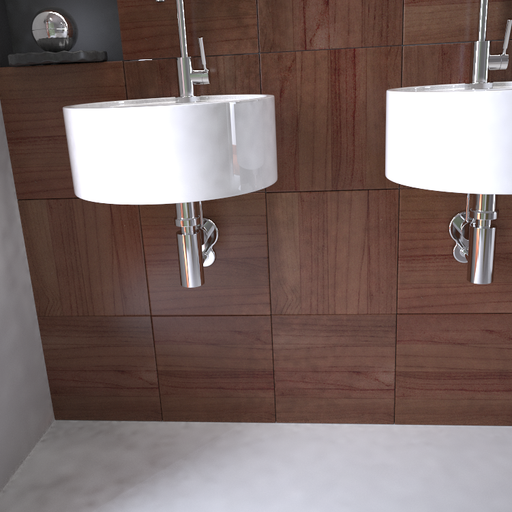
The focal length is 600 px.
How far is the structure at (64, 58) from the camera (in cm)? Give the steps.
Endpoints: (7, 60), (106, 55)
Real size ~ 23.1 cm
Apparent size = sqrt((106 - 7)**2 + (60 - 55)**2) = 99 px
Depth = focal length * real size / apparent size = 600 * 23.1 / 99 = 140.0 cm
